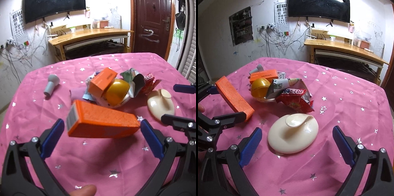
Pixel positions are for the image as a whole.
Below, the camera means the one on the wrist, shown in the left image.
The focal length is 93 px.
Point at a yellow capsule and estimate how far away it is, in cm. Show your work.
Position in the image: (117, 92)
Opposite edges: (108, 103), (125, 81)
Size in pixels = √((125 - 108)² + (103 - 81)²) = 28 px
Physical size ≈ 4.0 cm
Distance = focal length × physical size / size in pixels = 93 × 4.0 / 28 = 13.3 cm
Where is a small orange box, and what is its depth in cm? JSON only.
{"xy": [102, 83], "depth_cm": 13.3}
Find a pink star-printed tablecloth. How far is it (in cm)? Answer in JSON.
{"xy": [32, 120], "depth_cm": 14.3}
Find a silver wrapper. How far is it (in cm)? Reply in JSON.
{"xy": [132, 81], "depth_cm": 13.7}
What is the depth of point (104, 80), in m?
0.138
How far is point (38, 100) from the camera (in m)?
0.182
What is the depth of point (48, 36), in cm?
95.4
